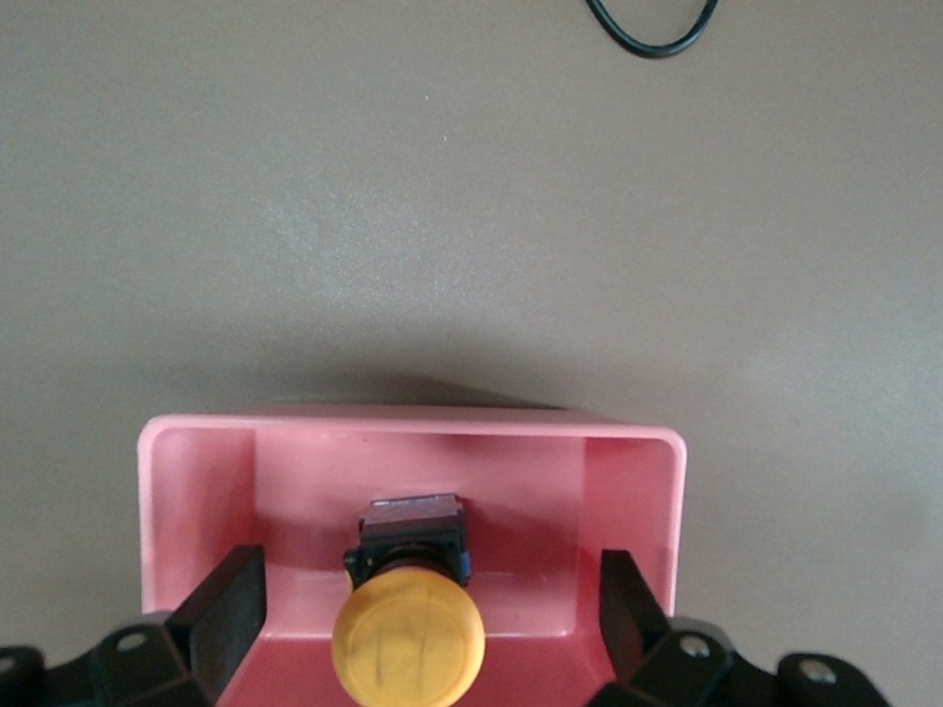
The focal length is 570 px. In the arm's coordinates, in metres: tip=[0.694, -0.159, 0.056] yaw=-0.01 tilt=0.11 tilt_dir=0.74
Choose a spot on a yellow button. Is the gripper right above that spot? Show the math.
Yellow button: pixel (407, 644)
Spot straight below the gripper: (437, 563)
Gap right in the picture ≈ -0.009 m
Gap up in the picture ≈ -0.009 m
Picture right, in the arm's axes = (cos(yaw), sin(yaw)) = (cos(-0.01), sin(-0.01)) = (1.000, -0.010)
Picture up, in the arm's axes = (-sin(yaw), cos(yaw)) = (0.010, 1.000)
Move = gap right × picture right + gap up × picture up = -0.009 × (1.000, -0.010) + (-0.009) × (0.010, 1.000) = (-0.009, -0.009) m
Goal = tip + move = (0.694, -0.159) + (-0.009, -0.009) = (0.685, -0.168) m
Length of the move = √((-0.009)² + (-0.009)²) = 0.013 m
Lined up (within 0.02 m)? 0.013 < 0.02, so yes
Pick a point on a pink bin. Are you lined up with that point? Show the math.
Pink bin: pixel (557, 486)
Spot straight below the gripper: (437, 563)
Gap right in the picture ≈ 0.048 m
Gap up in the picture ≈ 0.005 m
Picture right, in the arm's axes = (cos(yaw), sin(yaw)) = (cos(-0.01), sin(-0.01)) = (1.000, -0.010)
Picture up, in the arm's axes = (-sin(yaw), cos(yaw)) = (0.010, 1.000)
Move = gap right × picture right + gap up × picture up = 0.048 × (1.000, -0.010) + 0.005 × (0.010, 1.000) = (0.048, 0.005) m
Goal = tip + move = (0.694, -0.159) + (0.048, 0.005) = (0.742, -0.154) m
Length of the move = √(0.048² + 0.005²) = 0.048 m
Lined up (within 0.02 m)? 0.048 ≥ 0.02, so no
